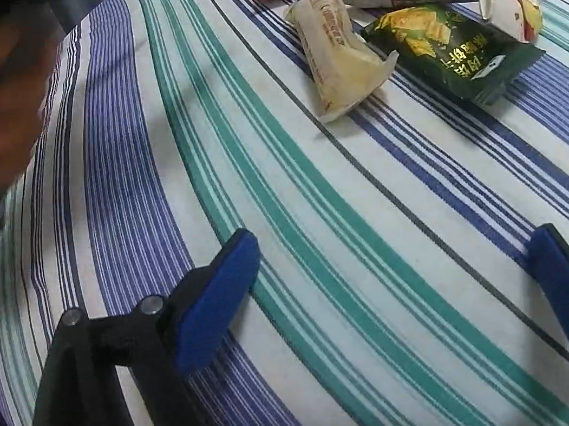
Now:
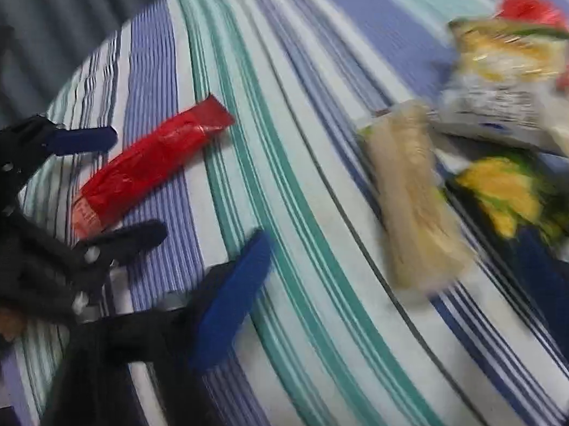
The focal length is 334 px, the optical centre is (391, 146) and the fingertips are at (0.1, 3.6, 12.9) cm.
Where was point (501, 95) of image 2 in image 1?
out of view
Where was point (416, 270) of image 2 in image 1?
[335, 87]
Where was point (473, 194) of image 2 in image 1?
[389, 31]
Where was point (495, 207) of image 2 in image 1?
[410, 36]
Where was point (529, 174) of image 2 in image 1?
[439, 11]
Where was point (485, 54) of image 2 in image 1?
out of view
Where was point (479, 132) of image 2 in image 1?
out of view
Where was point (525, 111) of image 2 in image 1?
out of view
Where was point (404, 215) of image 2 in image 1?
[322, 48]
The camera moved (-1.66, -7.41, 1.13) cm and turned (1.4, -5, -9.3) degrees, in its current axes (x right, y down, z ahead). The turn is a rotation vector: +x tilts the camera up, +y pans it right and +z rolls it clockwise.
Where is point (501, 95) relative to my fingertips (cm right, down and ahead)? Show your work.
Match in image 1: out of view, so can't triangulate
Depth by eye: about 16.4 cm
Right of the camera: about 5.7 cm
Down from the camera: about -2.6 cm
From the fingertips = (right, down, depth) - fingertips = (5.7, -2.6, 16.4) - (0.1, 3.6, 12.9) = (5.6, -6.2, 3.5) cm
Would the fingertips close on that exact spot? no
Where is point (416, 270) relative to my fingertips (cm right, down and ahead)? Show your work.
Match in image 1: (335, 87)
Lens distortion: small
Without the rotation = (335, 87) rotated by (-1.4, 5, 9.3) degrees = (374, 90)
Parallax in y = 90 - 270 = -180 px
Pixels from centre = 90 - 146 = -56 px
Depth = (focal length * move down - pixels from centre * move ahead) / parallax = (334 * (-7.41) - (-56) * 1.13) / (-180) = (-2474.94 - (-63.28)) / (-180) = -2411.66 / (-180) = 13.4 cm
Right of the camera: about 1.1 cm
Down from the camera: about 5.3 cm
From the fingertips = (right, down, depth) - fingertips = (1.1, 5.3, 13.4) - (0.1, 3.6, 12.9) = (1.0, 1.7, 0.5) cm
Would the fingertips close on that exact spot? maybe
